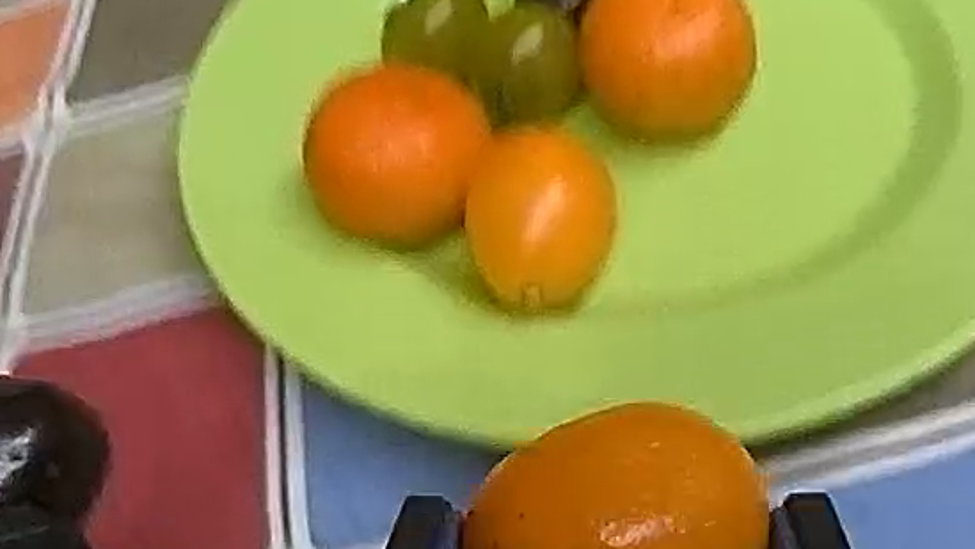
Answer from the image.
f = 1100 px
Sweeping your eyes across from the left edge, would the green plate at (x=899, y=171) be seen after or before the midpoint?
After

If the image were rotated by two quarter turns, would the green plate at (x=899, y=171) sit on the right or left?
Left

